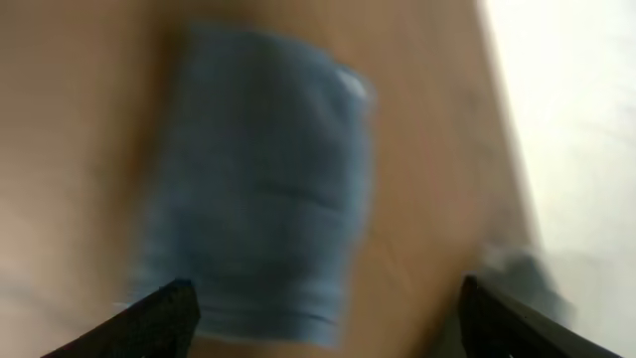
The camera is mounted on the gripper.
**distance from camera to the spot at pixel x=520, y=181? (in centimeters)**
55.9

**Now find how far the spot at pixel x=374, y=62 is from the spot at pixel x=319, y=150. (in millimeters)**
110

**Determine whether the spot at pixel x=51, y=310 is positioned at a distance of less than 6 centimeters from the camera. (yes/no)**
No

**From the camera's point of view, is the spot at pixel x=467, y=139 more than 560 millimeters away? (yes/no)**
No

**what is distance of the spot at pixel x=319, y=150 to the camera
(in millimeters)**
255

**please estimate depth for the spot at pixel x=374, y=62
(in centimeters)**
30.0

